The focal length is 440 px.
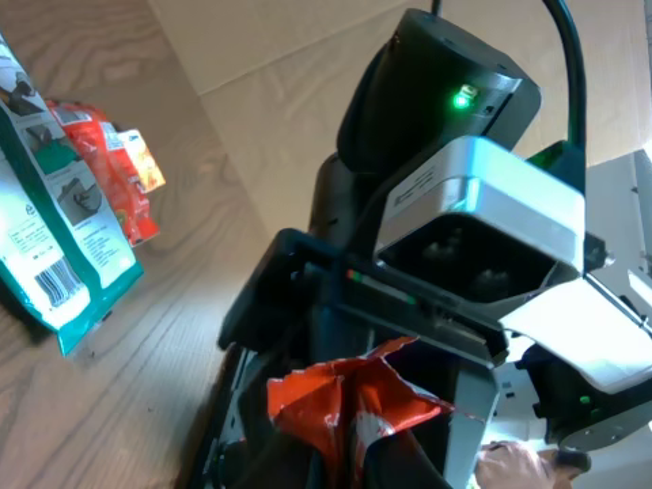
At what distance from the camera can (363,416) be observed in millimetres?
74

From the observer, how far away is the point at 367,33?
2.620ft

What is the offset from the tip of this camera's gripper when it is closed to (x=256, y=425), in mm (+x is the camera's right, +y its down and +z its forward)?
(-24, 25, 49)

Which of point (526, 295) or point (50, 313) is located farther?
point (50, 313)

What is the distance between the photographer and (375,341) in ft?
0.454

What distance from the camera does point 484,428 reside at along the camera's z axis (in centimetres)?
13.9

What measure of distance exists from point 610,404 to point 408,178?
0.340 metres

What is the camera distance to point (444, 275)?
0.399 feet

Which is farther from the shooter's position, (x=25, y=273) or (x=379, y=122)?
(x=25, y=273)

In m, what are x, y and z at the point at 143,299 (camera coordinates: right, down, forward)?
(-0.204, 0.062, 0.498)

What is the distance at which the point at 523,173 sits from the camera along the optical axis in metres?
0.101

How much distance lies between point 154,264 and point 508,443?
43.1 cm

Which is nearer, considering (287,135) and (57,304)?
(57,304)

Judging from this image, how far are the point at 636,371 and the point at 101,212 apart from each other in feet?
1.573

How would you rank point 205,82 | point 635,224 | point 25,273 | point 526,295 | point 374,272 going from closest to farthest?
point 526,295 → point 374,272 → point 25,273 → point 205,82 → point 635,224

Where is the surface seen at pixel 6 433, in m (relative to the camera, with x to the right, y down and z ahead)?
(-0.223, 0.132, 0.311)

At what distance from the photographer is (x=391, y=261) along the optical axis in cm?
12.4

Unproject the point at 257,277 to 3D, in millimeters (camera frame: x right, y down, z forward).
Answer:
(-22, 11, 146)

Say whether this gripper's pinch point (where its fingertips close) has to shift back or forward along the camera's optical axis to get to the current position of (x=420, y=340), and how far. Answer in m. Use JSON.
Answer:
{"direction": "forward", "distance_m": 0.049}

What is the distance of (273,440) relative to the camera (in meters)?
0.066

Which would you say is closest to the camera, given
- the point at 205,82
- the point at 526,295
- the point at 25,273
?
the point at 526,295

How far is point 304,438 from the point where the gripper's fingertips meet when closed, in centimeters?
2.8

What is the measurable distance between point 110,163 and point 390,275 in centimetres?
41.3

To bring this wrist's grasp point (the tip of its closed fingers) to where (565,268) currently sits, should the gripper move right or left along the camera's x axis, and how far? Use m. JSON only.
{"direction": "right", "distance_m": 0.054}

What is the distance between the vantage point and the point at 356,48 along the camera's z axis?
2.659 ft

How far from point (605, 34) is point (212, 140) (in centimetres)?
75.1

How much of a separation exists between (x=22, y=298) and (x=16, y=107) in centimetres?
15.3
